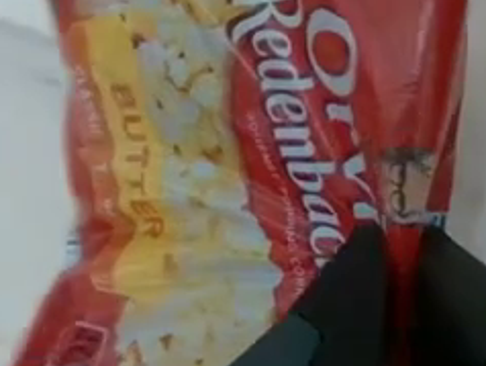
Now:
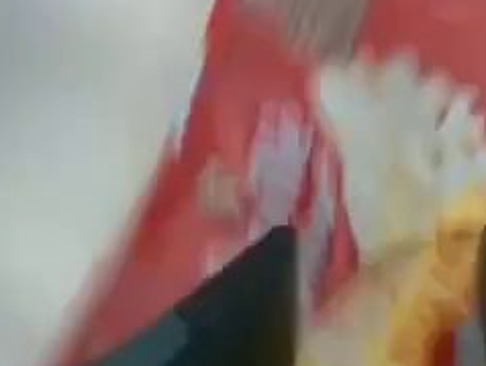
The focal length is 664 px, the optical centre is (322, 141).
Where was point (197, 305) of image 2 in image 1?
on the gripper
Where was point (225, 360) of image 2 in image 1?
on the gripper
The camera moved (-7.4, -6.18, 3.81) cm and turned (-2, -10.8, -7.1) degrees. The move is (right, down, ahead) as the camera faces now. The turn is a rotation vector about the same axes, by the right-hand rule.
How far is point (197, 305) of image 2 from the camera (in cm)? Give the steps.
In image 1: it moves with the camera, so can't triangulate
Depth ≈ 7.6 cm
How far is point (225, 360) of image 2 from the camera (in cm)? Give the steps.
In image 1: it moves with the camera, so can't triangulate
Depth ≈ 6.3 cm
